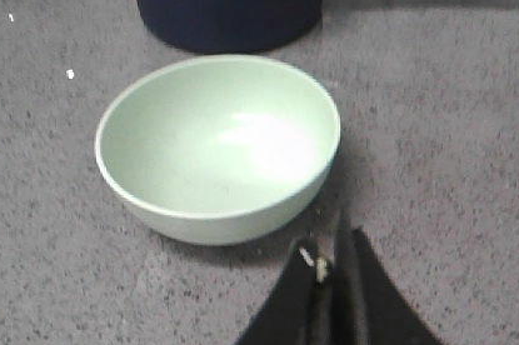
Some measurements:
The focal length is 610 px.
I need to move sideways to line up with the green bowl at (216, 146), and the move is 7 centimeters left.
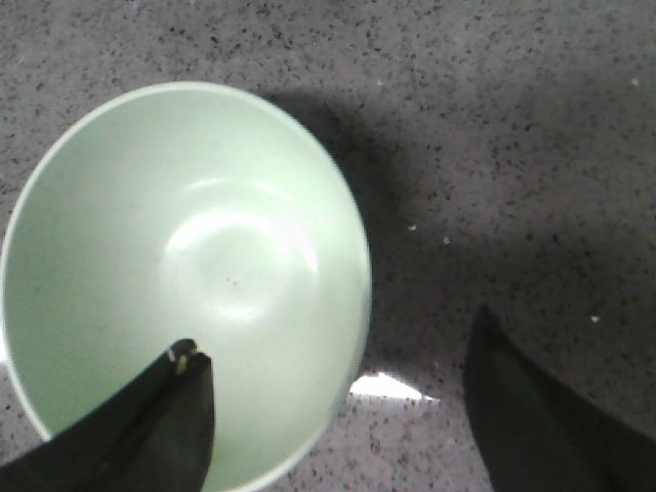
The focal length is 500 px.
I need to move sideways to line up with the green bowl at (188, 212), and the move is 6 centimeters left.
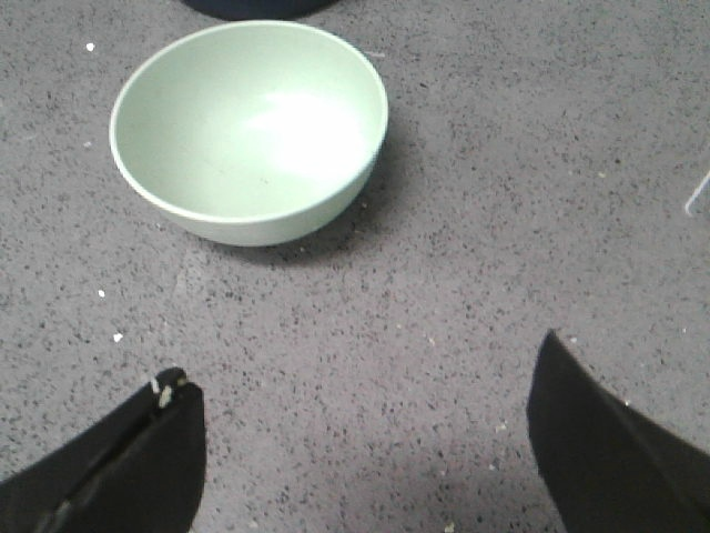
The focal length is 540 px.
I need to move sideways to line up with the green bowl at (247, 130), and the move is 7 centimeters left.
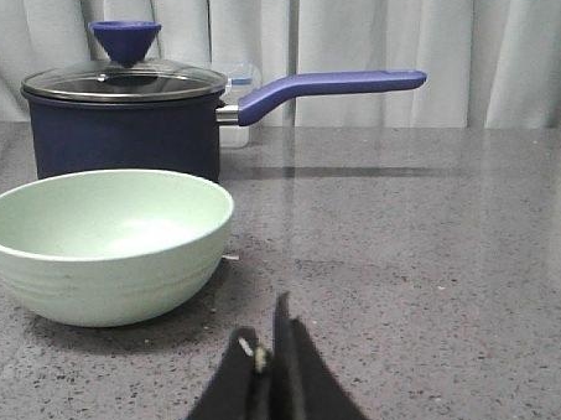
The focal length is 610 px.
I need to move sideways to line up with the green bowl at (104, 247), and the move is 10 centimeters left.
